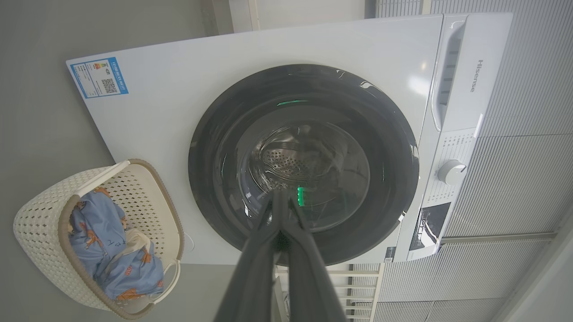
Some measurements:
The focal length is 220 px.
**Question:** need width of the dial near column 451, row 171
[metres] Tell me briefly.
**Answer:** Something like 0.051 metres.

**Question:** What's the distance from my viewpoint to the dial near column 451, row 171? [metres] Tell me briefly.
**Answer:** Depth: 0.468 metres.

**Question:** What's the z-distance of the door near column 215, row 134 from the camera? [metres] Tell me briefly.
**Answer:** 0.434 metres.

